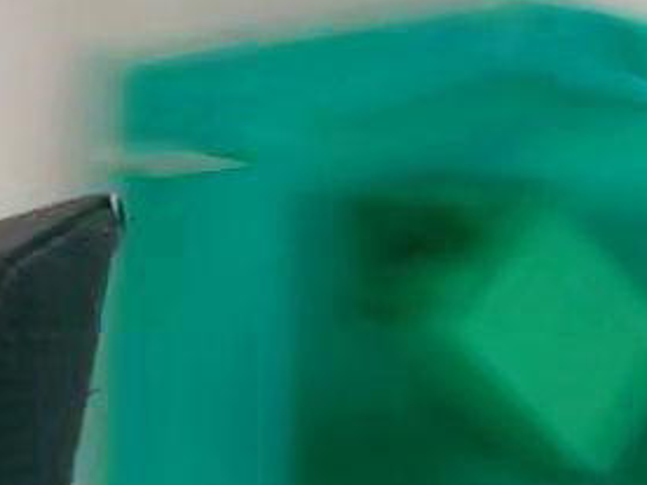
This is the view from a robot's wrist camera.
Question: Please compute the straight-line distance between the spot at (80, 230) and the green block @ (561, 338). A rough figure will do.
Answer: About 91 mm apart.

Question: The spot at (36, 230) and the spot at (533, 451): which of them is farther from the lens?
Answer: The farther one is the spot at (533, 451).

Question: From this vantage point, how far off is the spot at (3, 378)? A rough figure will do.
Answer: 74 mm from the camera.

Question: how far away is the green block @ (561, 338) from the camera in this shot
A rough figure will do.
Answer: 155 mm, roughly.

Question: Between the spot at (521, 427) and the spot at (80, 230), which is at greater depth?
Answer: The spot at (521, 427) is more distant.

Question: Can you tell if the spot at (610, 326) is more than 380 mm away from the camera? (yes/no)
Answer: No

Question: what depth is the spot at (26, 240) at
A rough figure will do.
Answer: I'd say 83 mm.

Question: Based on this photo, what's the distance between the spot at (36, 230) and the spot at (26, 240)? A rough figure will do.
Answer: Somewhere around 3 mm.

